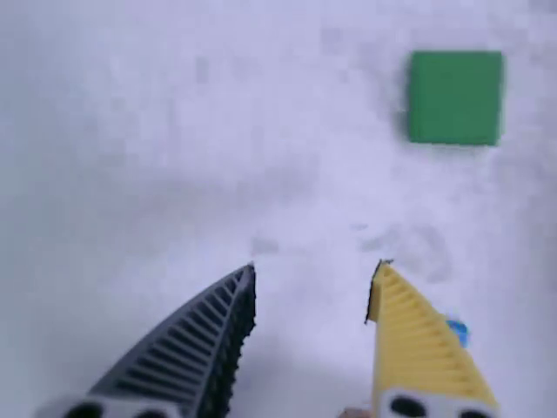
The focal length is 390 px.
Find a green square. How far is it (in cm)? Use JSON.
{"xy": [453, 95], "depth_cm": 15.7}
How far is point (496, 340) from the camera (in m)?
0.187
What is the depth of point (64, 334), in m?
0.219
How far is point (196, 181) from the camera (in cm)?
19.0
